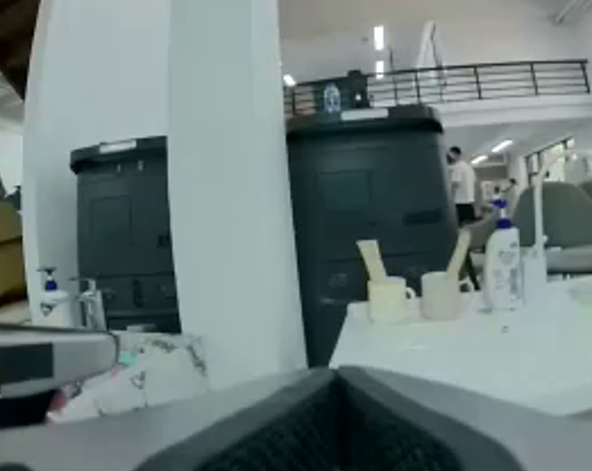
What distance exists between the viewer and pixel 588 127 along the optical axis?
15.387 ft

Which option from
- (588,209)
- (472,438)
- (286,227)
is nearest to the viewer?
(472,438)

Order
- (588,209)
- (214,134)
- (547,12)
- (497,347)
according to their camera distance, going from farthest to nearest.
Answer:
(547,12) → (588,209) → (214,134) → (497,347)

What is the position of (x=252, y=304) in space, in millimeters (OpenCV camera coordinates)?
(-88, 141, 702)

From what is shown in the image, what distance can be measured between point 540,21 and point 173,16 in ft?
22.82

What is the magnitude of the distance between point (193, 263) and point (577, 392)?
0.70 metres

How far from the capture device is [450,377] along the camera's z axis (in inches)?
18.24

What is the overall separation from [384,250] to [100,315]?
727mm

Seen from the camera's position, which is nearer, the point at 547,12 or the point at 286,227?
the point at 286,227

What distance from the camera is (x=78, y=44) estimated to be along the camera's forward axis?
113.5 centimetres

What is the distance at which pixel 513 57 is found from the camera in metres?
4.77

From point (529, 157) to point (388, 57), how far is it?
322.4 centimetres

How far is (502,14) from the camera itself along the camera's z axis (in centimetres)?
464.0

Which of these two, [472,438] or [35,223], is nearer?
[472,438]

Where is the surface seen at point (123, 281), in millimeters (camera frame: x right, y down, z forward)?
(-547, 154, 1053)

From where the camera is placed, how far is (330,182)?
37.26 inches

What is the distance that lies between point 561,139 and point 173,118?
7.02 metres

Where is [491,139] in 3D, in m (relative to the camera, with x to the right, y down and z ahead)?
(3.457, -1.673, 5.293)

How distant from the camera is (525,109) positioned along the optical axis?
191.66 inches

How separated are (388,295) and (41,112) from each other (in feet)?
4.23

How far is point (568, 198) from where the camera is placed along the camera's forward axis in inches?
43.04

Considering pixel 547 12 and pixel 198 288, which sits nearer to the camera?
pixel 198 288

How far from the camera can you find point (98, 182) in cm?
105.1
